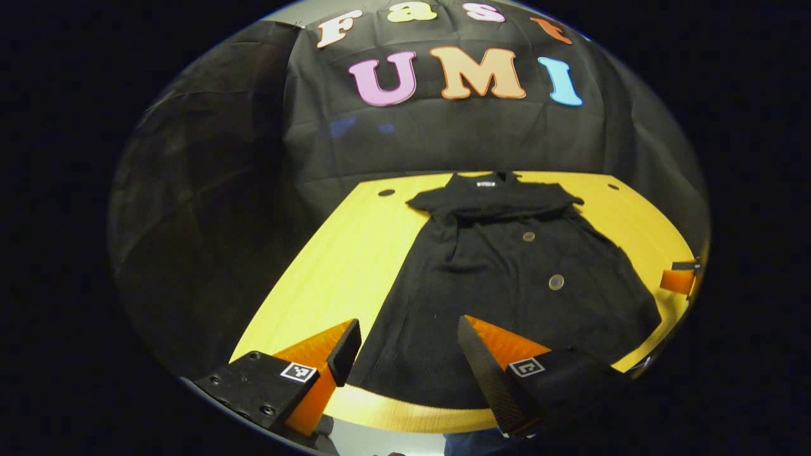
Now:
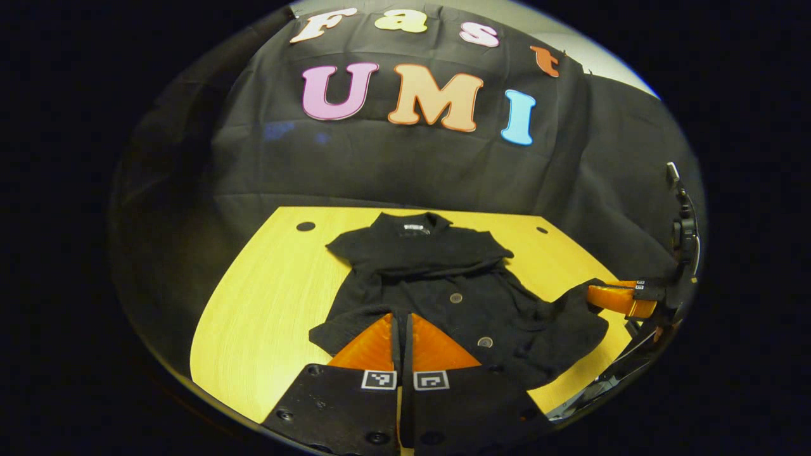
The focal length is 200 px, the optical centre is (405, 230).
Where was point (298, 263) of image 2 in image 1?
[381, 218]
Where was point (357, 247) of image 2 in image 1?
[433, 198]
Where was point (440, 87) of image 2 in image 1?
[478, 62]
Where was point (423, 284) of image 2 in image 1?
[497, 225]
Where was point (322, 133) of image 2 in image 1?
[386, 117]
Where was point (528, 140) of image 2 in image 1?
[578, 101]
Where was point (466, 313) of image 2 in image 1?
[539, 250]
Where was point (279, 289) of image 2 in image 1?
[363, 238]
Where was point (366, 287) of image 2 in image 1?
[443, 228]
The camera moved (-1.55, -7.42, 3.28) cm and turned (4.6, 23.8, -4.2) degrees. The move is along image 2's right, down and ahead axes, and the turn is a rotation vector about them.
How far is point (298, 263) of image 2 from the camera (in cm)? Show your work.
Match in image 1: (381, 218)
Lens distortion: too large to triangulate
Depth ~ 32.9 cm
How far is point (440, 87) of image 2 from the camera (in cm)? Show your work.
Match in image 1: (478, 62)
Lens distortion: too large to triangulate
Depth ~ 55.9 cm
